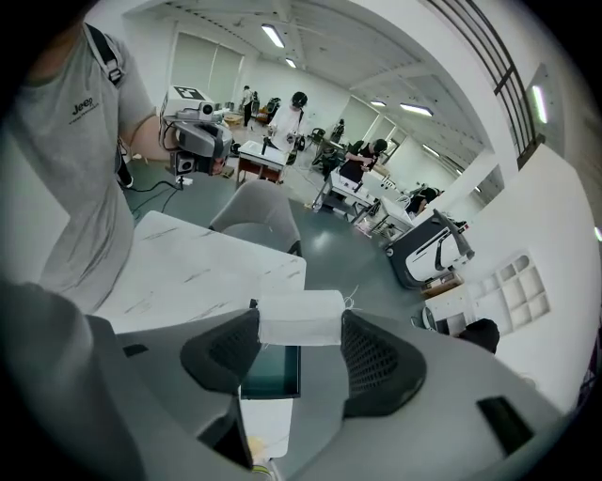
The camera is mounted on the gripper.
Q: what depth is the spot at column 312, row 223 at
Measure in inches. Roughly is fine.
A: 73 in, roughly.
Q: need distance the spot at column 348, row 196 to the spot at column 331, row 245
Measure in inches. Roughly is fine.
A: I get 28 in.
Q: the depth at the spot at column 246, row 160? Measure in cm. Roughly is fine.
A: Its depth is about 167 cm.
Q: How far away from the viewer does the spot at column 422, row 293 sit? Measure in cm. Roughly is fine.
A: Somewhere near 192 cm.
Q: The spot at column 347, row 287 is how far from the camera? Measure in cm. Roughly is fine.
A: 147 cm.
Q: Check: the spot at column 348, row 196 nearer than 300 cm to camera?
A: Yep
